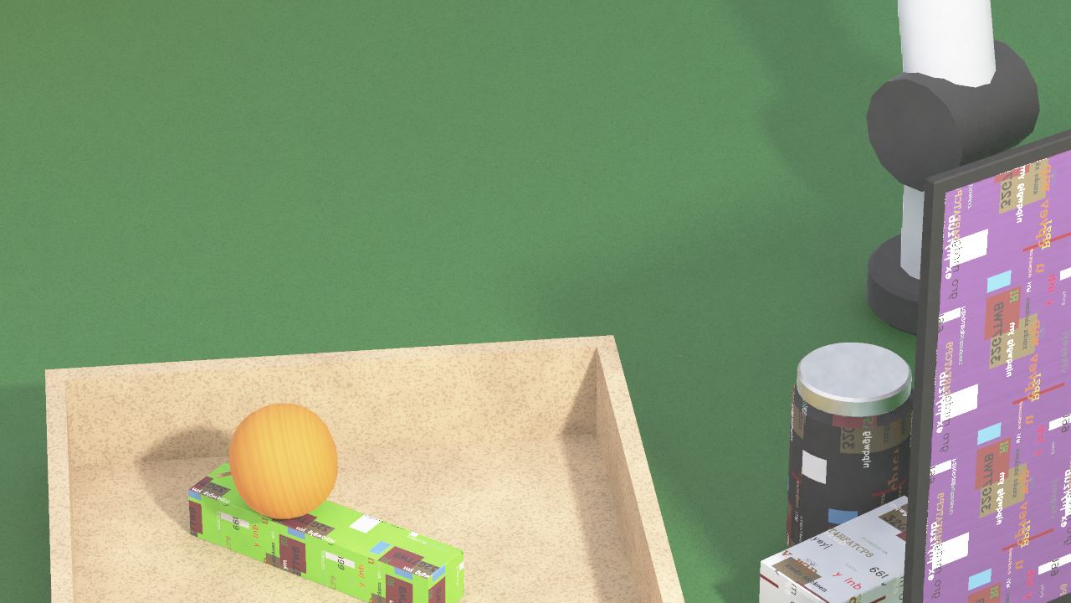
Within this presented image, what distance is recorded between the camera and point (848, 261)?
3.13 m

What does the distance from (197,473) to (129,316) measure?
233 mm

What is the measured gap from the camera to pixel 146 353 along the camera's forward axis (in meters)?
3.01

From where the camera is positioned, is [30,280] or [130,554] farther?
[30,280]

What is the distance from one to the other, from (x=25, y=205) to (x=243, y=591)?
58.3cm

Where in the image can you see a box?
(330, 546)

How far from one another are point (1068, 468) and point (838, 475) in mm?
249

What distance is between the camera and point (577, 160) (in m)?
3.27

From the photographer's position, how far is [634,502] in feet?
8.89

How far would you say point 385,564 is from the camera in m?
2.69

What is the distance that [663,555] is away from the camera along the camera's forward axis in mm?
2640

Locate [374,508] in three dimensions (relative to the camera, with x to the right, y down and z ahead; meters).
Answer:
(-0.111, 0.143, 2.821)

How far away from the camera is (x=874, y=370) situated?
271.0cm

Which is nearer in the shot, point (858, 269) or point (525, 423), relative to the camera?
point (525, 423)

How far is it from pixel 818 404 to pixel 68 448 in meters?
0.51

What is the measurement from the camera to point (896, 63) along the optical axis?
3421 millimetres

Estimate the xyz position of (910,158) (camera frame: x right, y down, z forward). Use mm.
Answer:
(274, -104, 2972)
